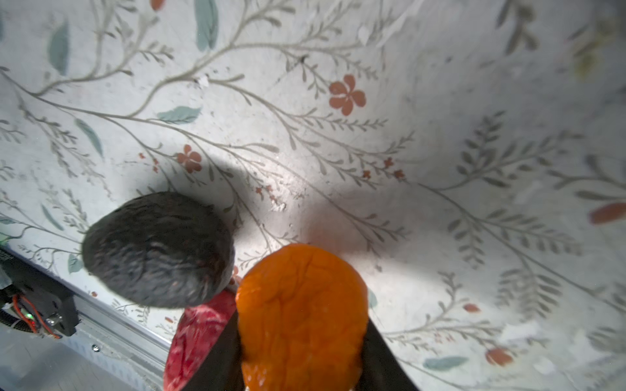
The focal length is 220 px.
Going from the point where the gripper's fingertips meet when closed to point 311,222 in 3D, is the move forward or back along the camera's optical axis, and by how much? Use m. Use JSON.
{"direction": "forward", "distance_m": 0.020}

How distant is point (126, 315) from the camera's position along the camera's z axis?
0.21 meters

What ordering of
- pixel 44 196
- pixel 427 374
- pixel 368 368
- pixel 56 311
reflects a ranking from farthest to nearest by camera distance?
pixel 56 311 → pixel 44 196 → pixel 427 374 → pixel 368 368

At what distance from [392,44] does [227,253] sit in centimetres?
10.4

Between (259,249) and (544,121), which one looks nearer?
(544,121)

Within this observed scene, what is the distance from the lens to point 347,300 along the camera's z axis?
0.07 metres

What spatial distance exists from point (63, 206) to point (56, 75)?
9.8cm

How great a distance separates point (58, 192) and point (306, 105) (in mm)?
204

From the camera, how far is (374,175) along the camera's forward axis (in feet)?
0.32

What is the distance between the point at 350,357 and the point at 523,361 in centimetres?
10.9

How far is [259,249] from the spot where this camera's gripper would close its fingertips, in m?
0.05

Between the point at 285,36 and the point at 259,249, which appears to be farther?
the point at 259,249

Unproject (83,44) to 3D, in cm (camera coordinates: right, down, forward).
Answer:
(-11.3, -7.1, 11.4)

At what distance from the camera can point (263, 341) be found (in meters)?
0.07

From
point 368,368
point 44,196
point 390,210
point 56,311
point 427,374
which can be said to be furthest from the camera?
point 56,311

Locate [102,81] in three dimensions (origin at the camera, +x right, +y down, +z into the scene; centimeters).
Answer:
(-10.8, -5.5, 11.9)

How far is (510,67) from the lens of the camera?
0.07 metres

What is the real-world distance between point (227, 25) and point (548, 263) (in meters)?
0.16

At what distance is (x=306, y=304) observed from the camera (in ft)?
0.23

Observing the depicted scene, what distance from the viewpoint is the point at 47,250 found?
0.21 m

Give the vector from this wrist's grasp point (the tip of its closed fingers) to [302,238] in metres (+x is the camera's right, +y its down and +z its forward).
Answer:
(0.001, -0.026, 0.025)

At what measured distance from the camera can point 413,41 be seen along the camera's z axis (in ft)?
0.25

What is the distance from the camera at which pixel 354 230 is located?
4.29 inches

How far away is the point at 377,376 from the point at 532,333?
0.305 ft

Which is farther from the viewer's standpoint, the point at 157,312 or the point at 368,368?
the point at 157,312

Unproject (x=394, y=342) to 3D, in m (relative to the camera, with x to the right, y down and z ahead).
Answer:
(0.030, 0.047, 0.072)

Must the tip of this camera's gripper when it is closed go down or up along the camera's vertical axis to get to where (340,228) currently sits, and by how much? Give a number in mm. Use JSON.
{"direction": "up", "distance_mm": 32}
